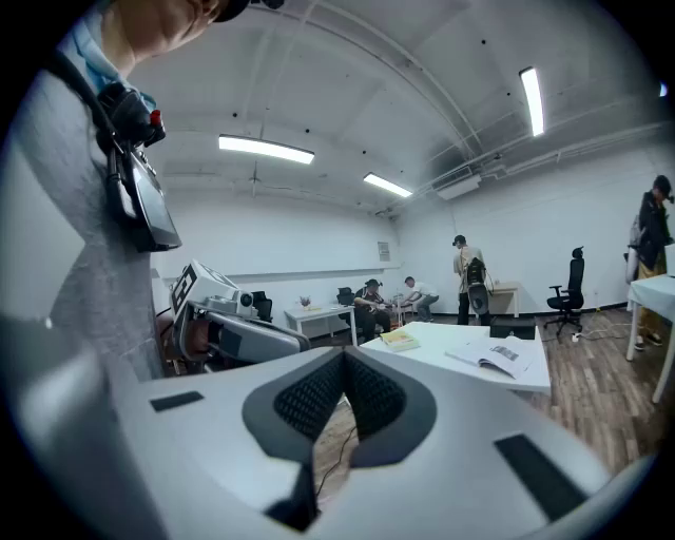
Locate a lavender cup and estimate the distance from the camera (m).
I don't see a lavender cup.

Where in the image do you see a yellow-green book, and how far from the camera (in m)?
(401, 339), 0.85 meters

